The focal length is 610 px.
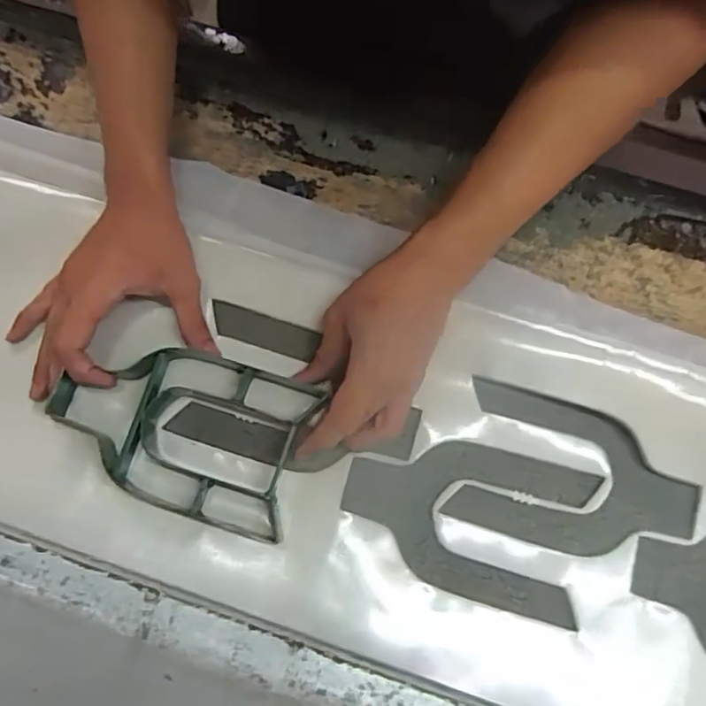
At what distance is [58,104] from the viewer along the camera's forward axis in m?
0.523

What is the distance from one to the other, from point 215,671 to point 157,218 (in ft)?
0.953

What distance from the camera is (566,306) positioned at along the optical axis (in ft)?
1.535

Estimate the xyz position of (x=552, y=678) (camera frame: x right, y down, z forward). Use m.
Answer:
(0.130, 0.212, 0.397)

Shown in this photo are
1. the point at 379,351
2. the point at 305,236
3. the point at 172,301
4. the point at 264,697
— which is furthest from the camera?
the point at 305,236

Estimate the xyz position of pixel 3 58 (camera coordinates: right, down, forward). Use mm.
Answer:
(-304, -255, 530)

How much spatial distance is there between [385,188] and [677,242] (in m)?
0.241

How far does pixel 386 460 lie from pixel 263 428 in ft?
0.301

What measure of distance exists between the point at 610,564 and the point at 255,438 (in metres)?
0.261

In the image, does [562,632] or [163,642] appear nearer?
[163,642]

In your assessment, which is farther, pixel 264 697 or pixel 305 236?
pixel 305 236

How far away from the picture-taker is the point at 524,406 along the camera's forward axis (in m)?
0.441

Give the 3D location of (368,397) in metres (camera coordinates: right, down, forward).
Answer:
(0.010, 0.029, 0.391)

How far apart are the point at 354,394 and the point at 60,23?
0.427 meters

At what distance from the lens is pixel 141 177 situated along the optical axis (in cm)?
42.5

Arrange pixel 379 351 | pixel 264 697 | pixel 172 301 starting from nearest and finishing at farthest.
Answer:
pixel 264 697 → pixel 379 351 → pixel 172 301

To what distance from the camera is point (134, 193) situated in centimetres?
42.4

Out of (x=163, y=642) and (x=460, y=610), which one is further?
(x=460, y=610)

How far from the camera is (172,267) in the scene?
43.3cm

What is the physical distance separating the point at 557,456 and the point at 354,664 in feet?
0.676

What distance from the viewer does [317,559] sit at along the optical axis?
41.7 centimetres

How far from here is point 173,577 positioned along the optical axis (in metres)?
0.425

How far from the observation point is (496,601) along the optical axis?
1.339ft
